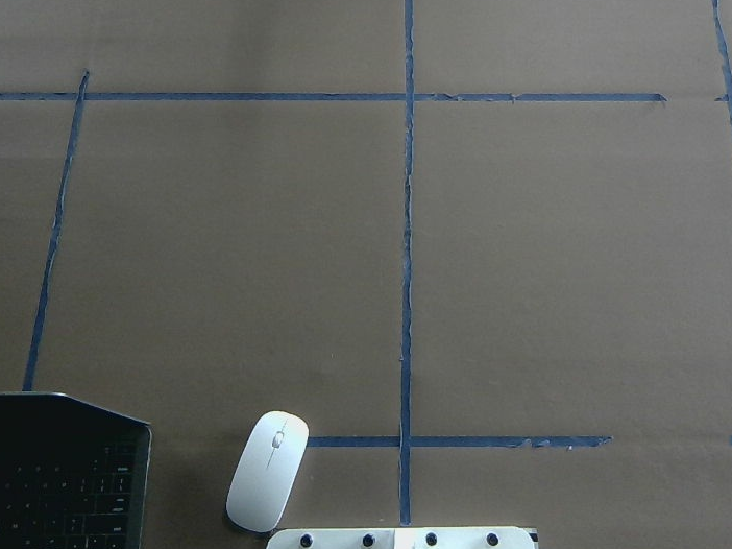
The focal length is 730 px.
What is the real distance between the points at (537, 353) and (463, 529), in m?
0.19
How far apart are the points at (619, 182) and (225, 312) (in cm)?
47.4
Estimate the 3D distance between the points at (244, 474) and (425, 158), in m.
0.39
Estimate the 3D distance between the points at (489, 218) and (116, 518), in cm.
49.3
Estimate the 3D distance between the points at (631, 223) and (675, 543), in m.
0.33
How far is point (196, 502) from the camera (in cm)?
73.4
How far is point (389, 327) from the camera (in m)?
0.80
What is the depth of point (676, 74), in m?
0.91
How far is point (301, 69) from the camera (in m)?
0.91
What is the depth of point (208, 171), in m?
0.86
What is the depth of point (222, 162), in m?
0.86
